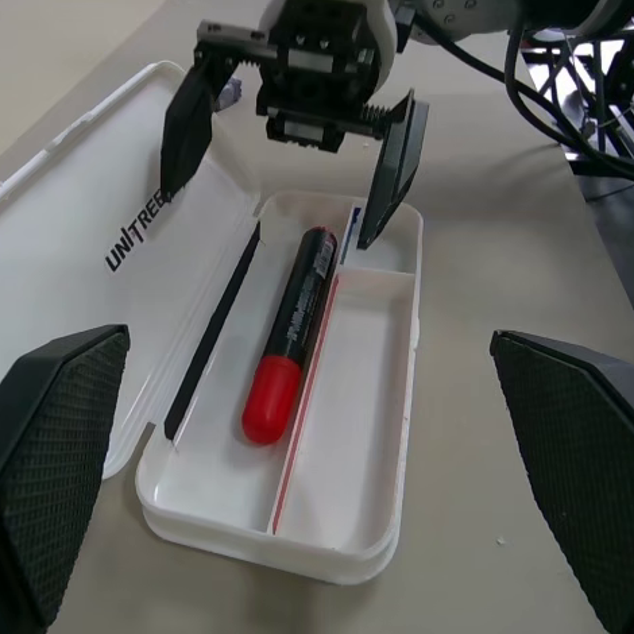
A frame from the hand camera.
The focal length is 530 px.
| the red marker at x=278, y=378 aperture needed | 2 cm |
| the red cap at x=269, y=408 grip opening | 2 cm |
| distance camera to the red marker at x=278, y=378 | 21 cm |
